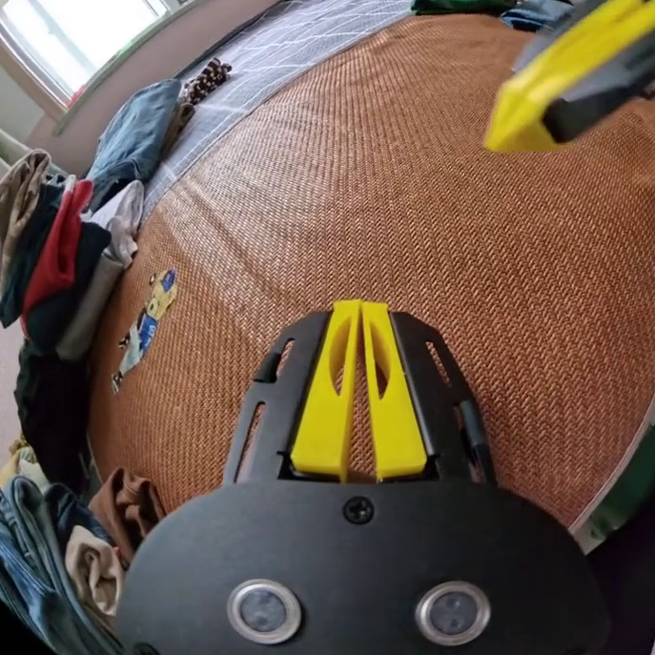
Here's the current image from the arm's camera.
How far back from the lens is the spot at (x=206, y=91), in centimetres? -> It's 110.7 centimetres away.
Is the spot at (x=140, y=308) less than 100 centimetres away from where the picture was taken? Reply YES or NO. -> YES.
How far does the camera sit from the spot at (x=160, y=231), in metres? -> It's about 0.695 metres away.
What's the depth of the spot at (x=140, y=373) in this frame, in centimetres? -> The depth is 54.7 centimetres.
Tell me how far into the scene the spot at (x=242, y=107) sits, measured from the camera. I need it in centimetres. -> That's 80.9 centimetres.
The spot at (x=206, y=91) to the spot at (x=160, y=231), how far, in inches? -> Roughly 46.1 inches in a straight line.
